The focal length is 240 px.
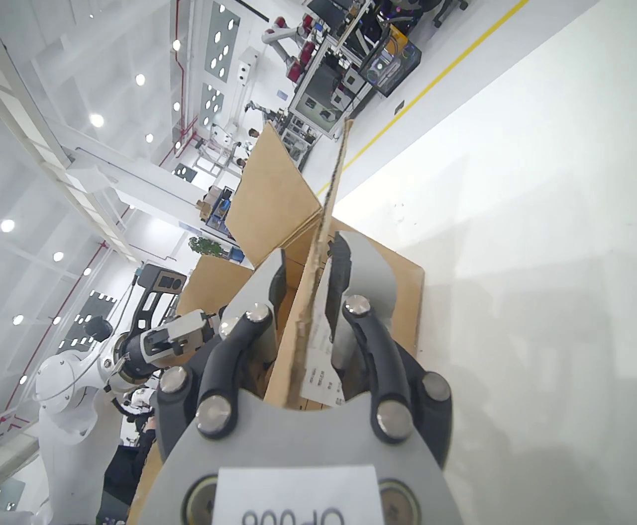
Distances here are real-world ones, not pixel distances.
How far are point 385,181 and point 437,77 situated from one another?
6.294ft

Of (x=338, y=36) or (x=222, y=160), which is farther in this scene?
(x=222, y=160)

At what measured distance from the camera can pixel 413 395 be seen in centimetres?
6.6

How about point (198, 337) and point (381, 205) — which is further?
point (381, 205)

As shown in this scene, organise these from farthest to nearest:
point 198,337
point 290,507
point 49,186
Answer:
point 49,186, point 198,337, point 290,507

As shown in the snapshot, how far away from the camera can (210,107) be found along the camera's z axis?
592.8 cm

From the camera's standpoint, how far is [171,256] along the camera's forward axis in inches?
237.99

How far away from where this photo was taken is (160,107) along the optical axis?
17.702 feet

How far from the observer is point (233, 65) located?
5.18 m

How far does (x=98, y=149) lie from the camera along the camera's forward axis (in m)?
4.26

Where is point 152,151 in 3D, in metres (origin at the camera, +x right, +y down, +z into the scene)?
(-3.892, -2.588, 5.752)

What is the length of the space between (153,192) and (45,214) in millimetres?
1932

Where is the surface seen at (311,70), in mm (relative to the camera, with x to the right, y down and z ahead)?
(17, -2359, 2941)

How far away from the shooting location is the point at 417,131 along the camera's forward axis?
5.605ft

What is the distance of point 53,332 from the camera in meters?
4.97

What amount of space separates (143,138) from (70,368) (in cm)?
672.5

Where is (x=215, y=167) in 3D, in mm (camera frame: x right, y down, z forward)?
(-2325, -2161, 5807)

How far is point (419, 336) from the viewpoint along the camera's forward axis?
0.27m

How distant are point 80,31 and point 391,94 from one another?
482.4 centimetres

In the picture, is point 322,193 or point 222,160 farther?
point 222,160

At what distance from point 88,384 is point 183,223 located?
5.03 meters

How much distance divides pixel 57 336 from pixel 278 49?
717.0 cm

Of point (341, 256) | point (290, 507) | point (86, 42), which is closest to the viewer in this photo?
point (290, 507)
